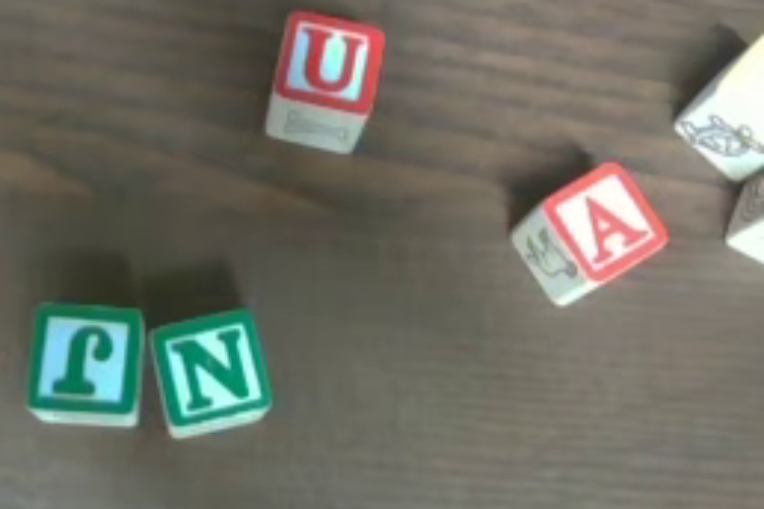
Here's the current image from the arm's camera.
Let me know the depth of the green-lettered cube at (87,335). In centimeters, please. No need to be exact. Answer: 27
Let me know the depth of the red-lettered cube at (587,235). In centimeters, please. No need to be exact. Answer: 29
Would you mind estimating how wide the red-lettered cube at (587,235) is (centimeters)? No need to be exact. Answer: 4
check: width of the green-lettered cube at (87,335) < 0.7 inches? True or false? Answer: false
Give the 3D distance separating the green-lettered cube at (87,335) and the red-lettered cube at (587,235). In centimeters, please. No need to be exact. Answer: 15
